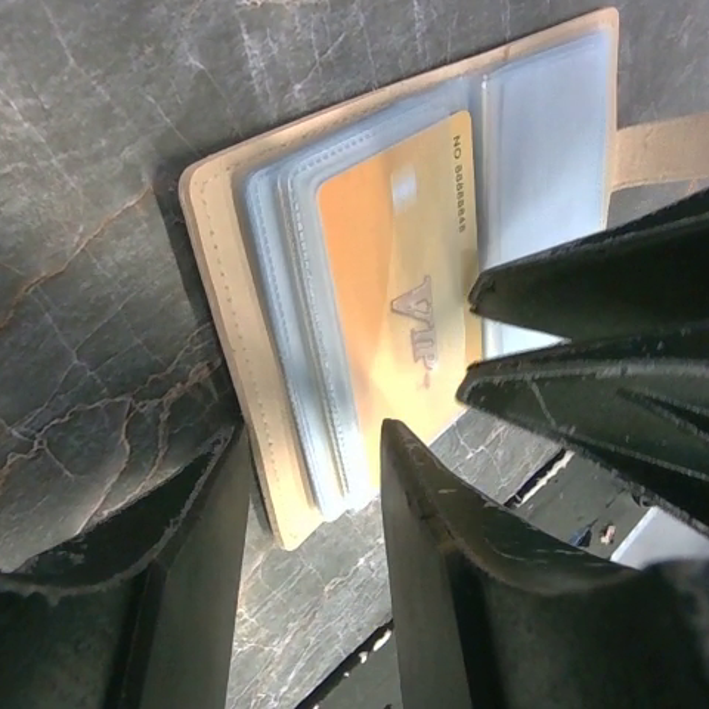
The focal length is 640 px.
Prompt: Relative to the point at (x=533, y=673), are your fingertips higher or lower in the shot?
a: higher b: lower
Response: a

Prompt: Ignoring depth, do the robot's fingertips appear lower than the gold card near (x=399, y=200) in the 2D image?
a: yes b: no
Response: a

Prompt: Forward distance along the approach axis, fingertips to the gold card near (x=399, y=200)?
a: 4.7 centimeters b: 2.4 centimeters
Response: a

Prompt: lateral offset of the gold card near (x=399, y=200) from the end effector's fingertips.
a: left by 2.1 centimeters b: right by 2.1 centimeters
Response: b

